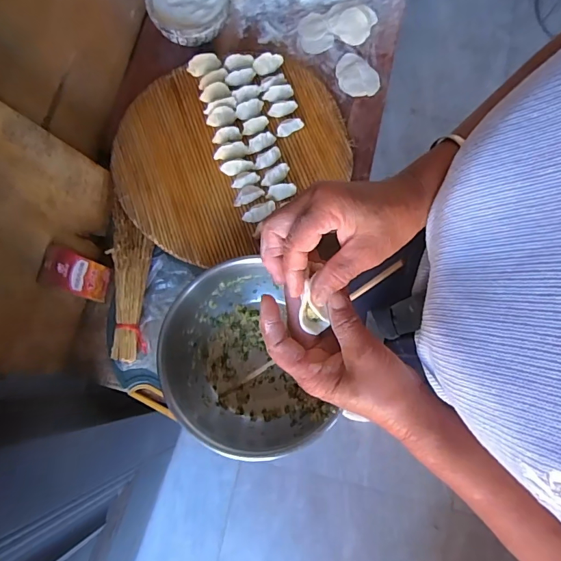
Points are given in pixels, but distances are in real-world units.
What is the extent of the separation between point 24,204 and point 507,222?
60.2 cm

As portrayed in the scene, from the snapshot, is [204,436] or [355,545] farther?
[355,545]

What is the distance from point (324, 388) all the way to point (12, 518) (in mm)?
454

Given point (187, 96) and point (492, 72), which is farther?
point (492, 72)

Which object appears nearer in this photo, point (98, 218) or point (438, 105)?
point (98, 218)

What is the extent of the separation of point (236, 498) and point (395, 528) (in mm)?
448

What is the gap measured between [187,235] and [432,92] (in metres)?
1.095

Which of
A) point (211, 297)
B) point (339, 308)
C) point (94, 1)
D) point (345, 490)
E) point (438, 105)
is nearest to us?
point (339, 308)

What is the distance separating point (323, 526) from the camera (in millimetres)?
1150

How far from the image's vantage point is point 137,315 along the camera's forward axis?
0.676 metres

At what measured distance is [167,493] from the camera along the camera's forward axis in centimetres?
114.6

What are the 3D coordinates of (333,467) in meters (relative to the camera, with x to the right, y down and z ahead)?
(0.142, 0.501, 1.127)

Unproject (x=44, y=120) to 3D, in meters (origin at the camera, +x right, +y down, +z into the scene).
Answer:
(-0.368, -0.249, 0.659)

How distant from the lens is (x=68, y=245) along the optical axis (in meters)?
0.666

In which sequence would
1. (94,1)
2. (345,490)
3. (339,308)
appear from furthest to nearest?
(345,490)
(94,1)
(339,308)

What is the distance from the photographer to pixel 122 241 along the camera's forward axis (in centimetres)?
69.1

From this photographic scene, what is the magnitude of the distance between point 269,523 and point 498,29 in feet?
5.811

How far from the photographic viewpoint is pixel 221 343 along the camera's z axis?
0.694 meters

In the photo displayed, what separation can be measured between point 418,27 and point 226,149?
117.8 cm

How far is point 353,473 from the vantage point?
111.7 cm

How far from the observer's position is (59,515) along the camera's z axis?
25.13 inches

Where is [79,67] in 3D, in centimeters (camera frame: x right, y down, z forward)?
(-34.1, -36.1, 71.6)

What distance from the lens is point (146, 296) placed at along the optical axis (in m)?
0.693
